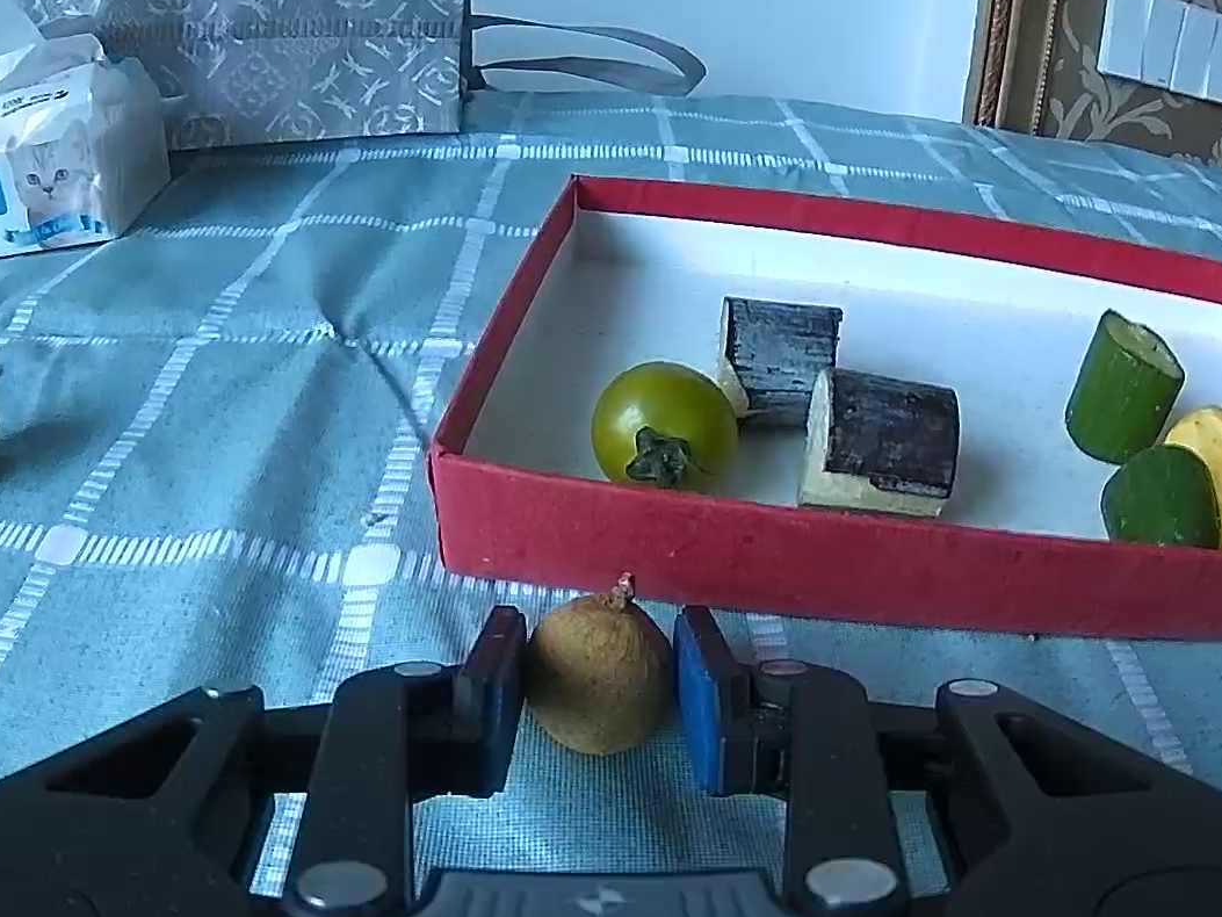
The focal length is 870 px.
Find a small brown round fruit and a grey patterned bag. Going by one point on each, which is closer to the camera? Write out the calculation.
Small brown round fruit: pixel (598, 671), depth ≈ 12.9 cm
Grey patterned bag: pixel (262, 37), depth ≈ 43.3 cm
Depths: 12.9 < 43.3
Closer: small brown round fruit
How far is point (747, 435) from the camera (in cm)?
23.8
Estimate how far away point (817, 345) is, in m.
0.222
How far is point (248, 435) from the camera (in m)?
0.233
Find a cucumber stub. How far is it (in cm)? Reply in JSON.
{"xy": [1127, 388], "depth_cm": 22.6}
